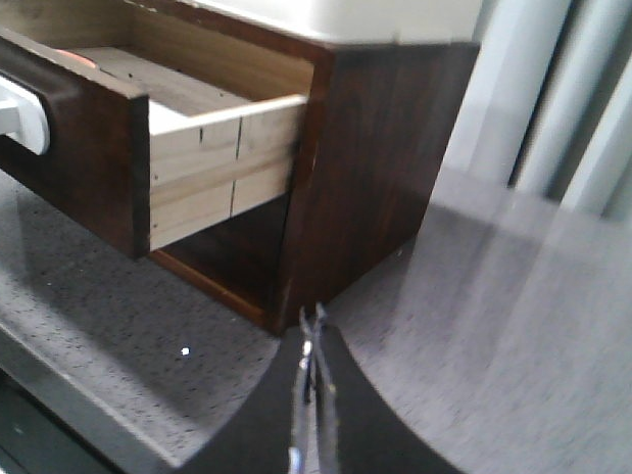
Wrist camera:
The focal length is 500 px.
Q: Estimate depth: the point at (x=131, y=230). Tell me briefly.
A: 8.9 inches from the camera.
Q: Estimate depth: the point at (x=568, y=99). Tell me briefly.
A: 27.0 inches from the camera.
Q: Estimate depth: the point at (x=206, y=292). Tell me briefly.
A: 15.8 inches from the camera.
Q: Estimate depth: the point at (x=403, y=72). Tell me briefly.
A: 13.9 inches from the camera.
